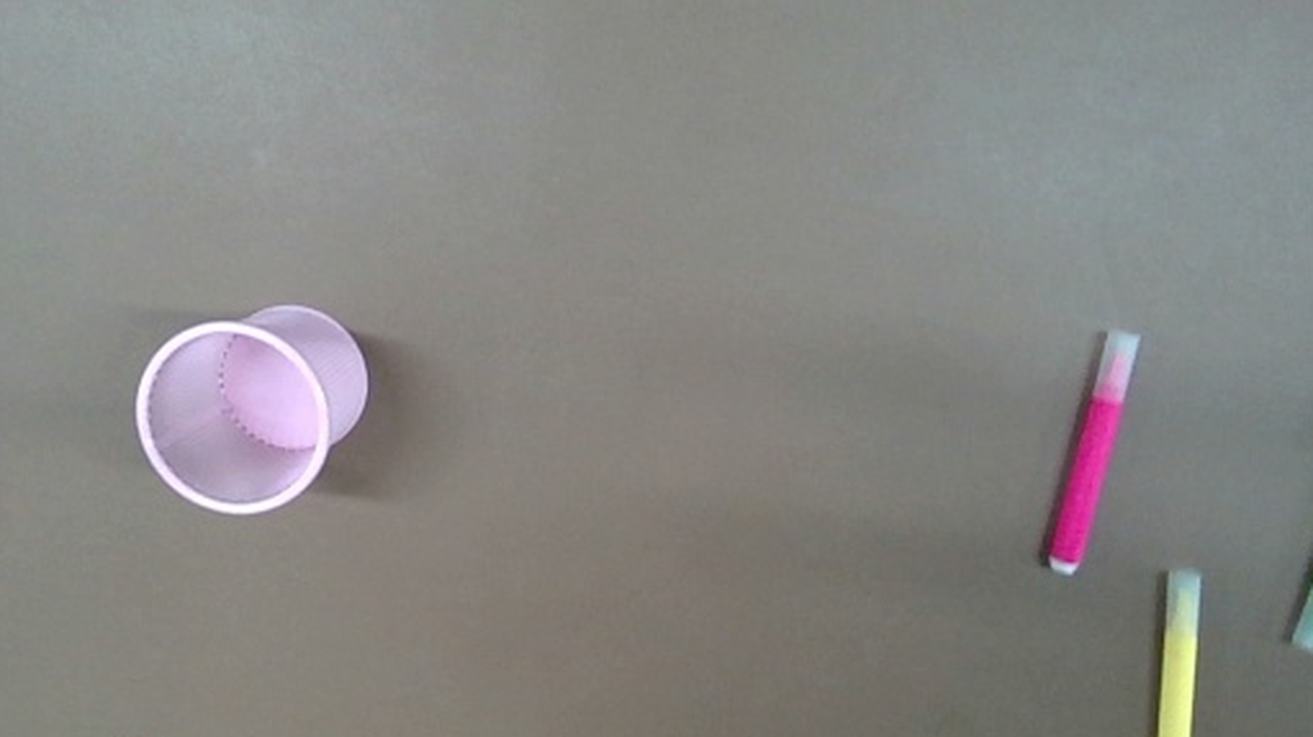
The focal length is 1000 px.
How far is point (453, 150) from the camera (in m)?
0.513
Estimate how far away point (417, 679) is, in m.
0.589
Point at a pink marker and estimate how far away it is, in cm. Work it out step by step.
Position in the image: (1101, 424)
Edge pixels: (1061, 571), (1126, 333)
Size in the image = √((1126 - 1061)² + (571 - 333)²) = 247 px
Physical size ≈ 13.1 cm
Distance = focal length · physical size / size in the image = 1000 · 13.1 / 247 = 53.0 cm
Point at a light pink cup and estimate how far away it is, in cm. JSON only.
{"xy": [245, 409], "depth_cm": 54.6}
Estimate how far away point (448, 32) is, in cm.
49.8
